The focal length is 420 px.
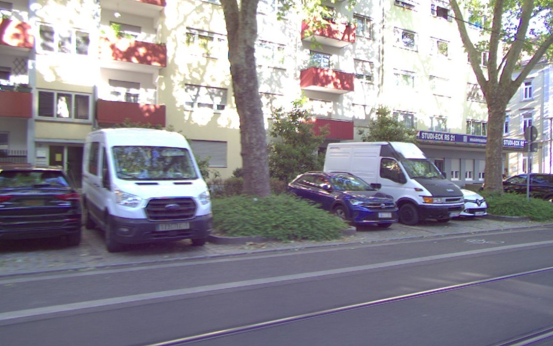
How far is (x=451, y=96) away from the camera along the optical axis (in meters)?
32.8

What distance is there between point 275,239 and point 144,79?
49.0 feet

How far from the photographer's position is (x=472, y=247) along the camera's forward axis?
8757 millimetres

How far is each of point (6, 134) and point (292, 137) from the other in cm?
1318

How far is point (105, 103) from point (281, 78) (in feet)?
33.2

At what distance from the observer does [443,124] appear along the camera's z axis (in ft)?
107

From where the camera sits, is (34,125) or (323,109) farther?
(323,109)

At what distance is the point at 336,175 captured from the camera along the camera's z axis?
42.5ft

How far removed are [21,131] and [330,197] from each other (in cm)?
1464

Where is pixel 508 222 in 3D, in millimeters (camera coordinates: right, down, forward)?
(7395, 1513, 13699)

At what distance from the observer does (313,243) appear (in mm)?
9259

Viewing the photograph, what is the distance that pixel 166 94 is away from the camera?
20684 mm

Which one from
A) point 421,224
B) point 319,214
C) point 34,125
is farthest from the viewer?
point 34,125

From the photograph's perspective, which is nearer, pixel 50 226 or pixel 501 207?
pixel 50 226

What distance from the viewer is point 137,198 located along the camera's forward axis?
742 cm

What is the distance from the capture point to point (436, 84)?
32449 millimetres

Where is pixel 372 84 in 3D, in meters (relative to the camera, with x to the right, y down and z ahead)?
(6.38, -5.63, 28.22)

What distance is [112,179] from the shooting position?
304 inches

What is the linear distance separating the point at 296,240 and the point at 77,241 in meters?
4.61

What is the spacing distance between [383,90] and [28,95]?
2126 centimetres

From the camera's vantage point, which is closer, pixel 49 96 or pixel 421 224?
pixel 421 224

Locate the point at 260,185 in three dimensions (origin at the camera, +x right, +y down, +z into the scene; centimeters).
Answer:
(-41, 32, 1093)

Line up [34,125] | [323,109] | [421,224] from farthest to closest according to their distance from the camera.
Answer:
[323,109]
[34,125]
[421,224]
